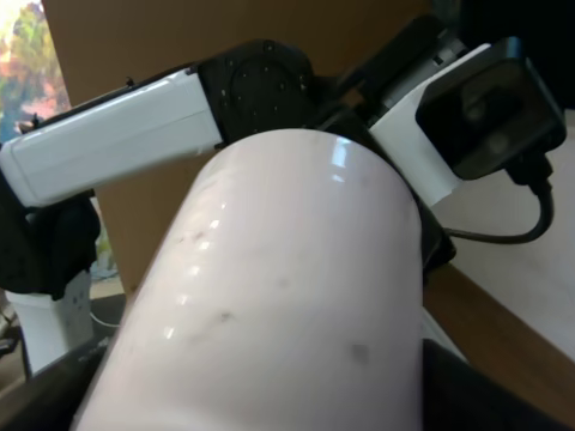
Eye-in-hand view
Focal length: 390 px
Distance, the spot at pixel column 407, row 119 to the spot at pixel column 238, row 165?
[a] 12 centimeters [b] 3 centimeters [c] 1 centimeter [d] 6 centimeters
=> a
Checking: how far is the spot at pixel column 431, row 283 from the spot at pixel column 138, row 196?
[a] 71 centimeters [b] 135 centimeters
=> a
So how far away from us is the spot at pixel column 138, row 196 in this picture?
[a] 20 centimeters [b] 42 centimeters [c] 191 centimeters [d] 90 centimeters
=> d
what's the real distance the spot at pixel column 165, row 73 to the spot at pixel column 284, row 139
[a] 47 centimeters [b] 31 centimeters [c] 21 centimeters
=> c
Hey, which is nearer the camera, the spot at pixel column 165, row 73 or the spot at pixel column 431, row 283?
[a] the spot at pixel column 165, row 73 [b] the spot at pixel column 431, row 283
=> a
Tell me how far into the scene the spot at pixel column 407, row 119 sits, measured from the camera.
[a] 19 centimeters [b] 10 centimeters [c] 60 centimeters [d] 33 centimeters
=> a
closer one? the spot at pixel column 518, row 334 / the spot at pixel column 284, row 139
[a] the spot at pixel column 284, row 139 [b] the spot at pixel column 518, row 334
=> a
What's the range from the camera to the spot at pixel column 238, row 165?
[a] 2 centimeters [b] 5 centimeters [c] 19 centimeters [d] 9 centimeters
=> d
